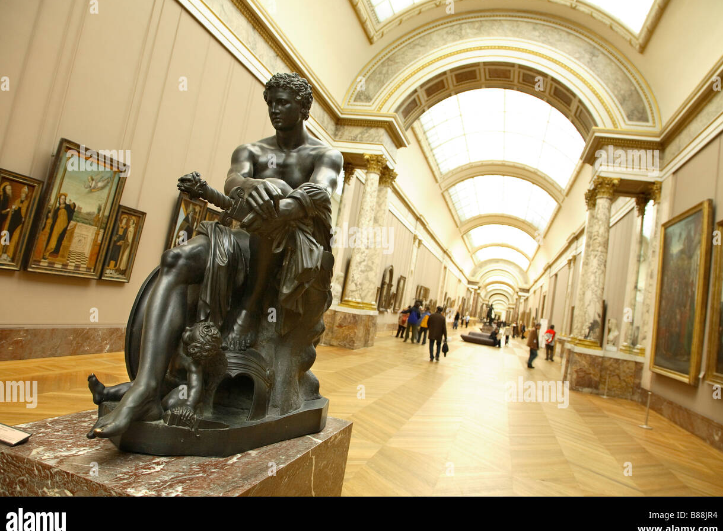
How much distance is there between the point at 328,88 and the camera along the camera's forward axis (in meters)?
12.3

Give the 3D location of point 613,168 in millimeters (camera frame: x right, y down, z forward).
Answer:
(6749, -2595, 11281)

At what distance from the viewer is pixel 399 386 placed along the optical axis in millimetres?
7481

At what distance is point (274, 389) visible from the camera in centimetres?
226

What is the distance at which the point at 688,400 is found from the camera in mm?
7691

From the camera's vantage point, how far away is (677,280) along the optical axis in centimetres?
870

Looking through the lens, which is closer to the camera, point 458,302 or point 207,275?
point 207,275

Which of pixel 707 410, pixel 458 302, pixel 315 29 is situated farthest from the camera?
pixel 458 302

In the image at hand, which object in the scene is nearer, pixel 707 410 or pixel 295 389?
pixel 295 389

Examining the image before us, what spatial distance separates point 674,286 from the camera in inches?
346

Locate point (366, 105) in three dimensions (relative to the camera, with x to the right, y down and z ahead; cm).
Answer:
(15, -500, 1319)

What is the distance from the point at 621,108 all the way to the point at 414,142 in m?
9.50

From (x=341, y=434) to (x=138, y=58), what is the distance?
6.32 m

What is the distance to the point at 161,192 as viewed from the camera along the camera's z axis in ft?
22.9

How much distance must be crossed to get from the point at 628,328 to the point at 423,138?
42.2 feet

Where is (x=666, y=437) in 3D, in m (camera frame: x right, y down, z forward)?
(4.93, 2.79, 6.81)

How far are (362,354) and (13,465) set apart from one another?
32.4 feet

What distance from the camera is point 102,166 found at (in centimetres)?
581

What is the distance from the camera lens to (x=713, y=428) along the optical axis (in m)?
6.66

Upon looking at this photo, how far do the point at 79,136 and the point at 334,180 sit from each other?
15.6 ft

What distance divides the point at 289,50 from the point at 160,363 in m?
9.71
